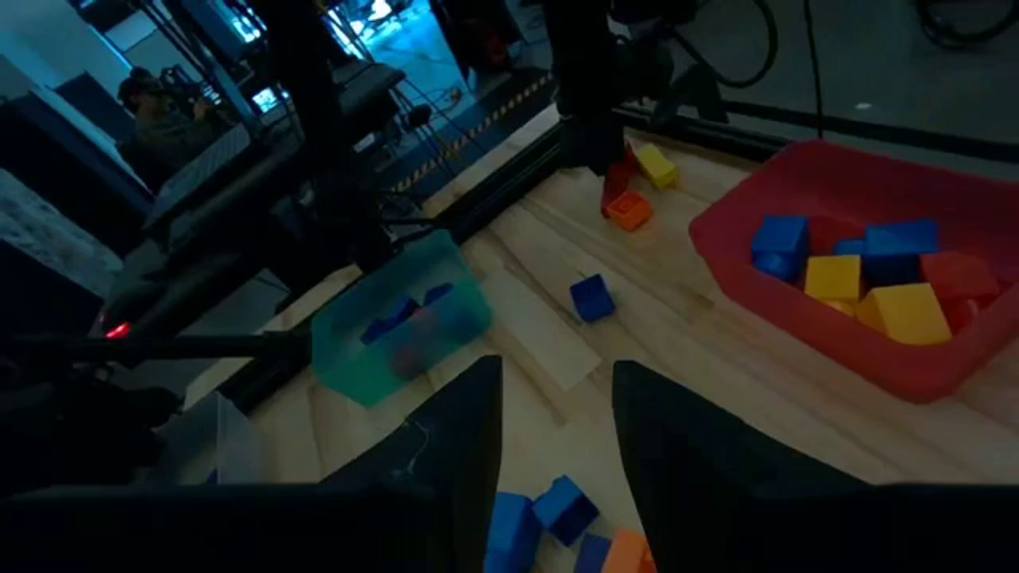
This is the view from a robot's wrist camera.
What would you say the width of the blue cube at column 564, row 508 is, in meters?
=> 0.034 meters
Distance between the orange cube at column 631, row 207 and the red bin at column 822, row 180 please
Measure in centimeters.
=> 17.2 centimeters
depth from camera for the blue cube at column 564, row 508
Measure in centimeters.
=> 32.3 centimeters
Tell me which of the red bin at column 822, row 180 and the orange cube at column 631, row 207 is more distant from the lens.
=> the orange cube
